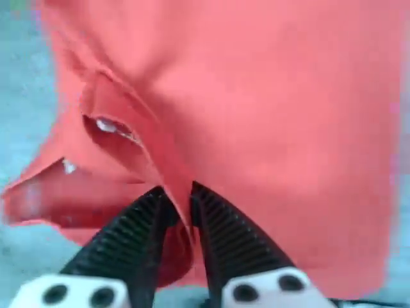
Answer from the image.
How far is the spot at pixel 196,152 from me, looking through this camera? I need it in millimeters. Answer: 148 mm
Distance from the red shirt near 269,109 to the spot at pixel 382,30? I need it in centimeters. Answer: 5.3 cm
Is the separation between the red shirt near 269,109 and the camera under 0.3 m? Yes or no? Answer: Yes
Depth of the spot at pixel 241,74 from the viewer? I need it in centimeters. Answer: 13.0 cm
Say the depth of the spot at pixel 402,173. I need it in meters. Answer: 0.143 m
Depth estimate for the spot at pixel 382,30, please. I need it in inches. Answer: 4.5 in
